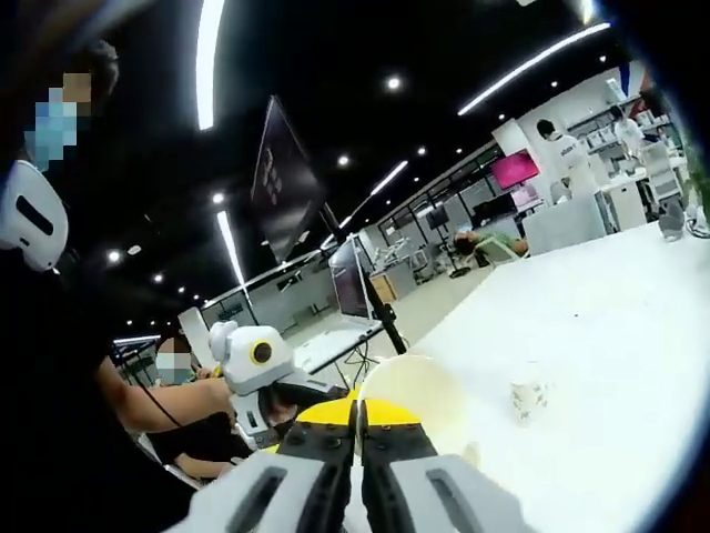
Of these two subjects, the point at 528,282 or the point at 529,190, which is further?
the point at 529,190

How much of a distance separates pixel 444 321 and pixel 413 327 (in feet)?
8.018

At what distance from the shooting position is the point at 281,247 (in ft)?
2.784

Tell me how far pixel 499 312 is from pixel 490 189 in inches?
206.65

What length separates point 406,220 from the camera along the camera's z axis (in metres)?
5.451

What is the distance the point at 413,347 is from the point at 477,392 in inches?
14.87

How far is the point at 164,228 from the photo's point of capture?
2.389m

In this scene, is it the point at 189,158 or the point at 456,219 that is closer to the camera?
the point at 189,158

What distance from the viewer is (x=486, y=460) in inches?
8.71

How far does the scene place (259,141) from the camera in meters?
2.064

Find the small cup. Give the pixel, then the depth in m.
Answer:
(526, 398), 0.227 m

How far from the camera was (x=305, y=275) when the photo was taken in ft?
17.696

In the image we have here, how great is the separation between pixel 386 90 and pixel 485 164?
354.1 centimetres

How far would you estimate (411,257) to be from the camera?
535.8 centimetres

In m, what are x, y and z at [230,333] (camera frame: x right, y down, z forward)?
(-0.141, 0.052, 0.233)

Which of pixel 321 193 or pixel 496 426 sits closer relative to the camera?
pixel 496 426

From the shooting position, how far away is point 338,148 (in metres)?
3.031

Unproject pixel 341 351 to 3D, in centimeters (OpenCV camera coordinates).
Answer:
(-3.8, 16.6, 59.1)
